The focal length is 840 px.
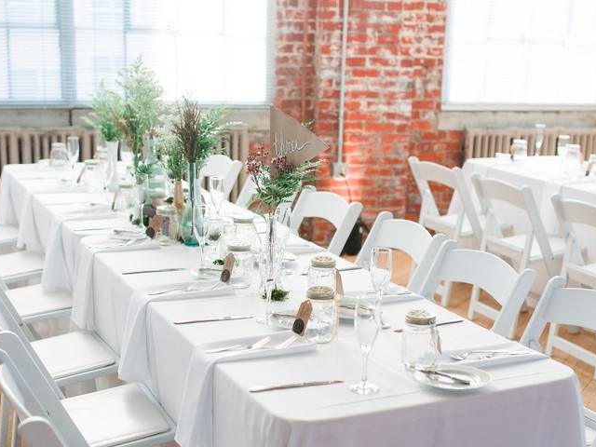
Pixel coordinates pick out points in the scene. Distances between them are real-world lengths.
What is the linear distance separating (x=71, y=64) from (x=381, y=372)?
455cm

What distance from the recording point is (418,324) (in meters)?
1.98

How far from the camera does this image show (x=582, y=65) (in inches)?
296

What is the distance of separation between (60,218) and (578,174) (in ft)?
10.4

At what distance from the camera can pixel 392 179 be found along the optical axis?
6.55 metres

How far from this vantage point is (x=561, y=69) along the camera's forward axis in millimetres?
7413

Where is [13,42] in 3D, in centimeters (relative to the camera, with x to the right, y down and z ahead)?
(-196, -125, 584)

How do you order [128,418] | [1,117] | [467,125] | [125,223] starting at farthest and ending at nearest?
[467,125], [1,117], [125,223], [128,418]

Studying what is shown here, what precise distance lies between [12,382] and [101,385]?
1.42 metres

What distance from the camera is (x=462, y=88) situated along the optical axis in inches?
277

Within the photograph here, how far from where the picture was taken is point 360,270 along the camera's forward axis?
10.0ft

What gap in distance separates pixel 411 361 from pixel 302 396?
297 mm

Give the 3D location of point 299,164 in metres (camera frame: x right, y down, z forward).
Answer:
(0.00, -0.18, 2.63)

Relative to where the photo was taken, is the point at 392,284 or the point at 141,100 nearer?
the point at 392,284

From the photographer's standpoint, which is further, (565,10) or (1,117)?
(565,10)

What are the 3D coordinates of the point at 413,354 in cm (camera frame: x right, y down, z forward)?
(28, 32, 205)

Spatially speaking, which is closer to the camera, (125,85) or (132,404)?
(132,404)

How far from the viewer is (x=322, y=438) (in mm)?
1834

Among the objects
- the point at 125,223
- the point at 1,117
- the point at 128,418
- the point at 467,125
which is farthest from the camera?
the point at 467,125

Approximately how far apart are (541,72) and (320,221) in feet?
8.22

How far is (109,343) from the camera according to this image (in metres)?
3.10

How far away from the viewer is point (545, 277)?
5.05 metres

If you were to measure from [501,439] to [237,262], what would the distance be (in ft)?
3.73
